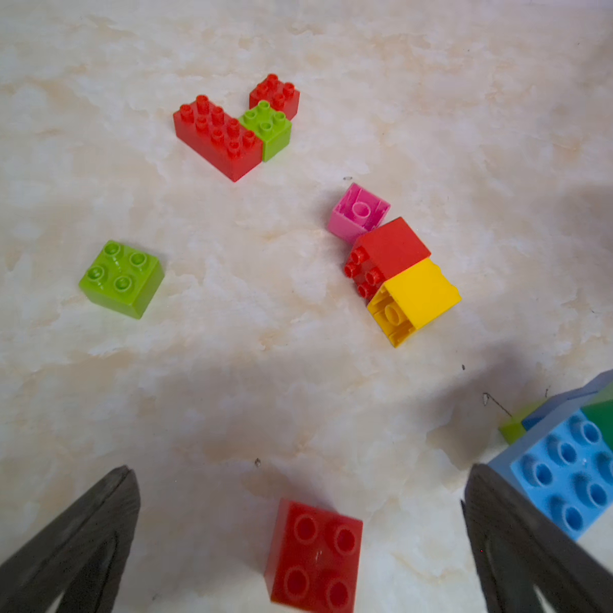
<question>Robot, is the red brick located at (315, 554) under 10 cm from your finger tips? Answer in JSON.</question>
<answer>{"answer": true}</answer>
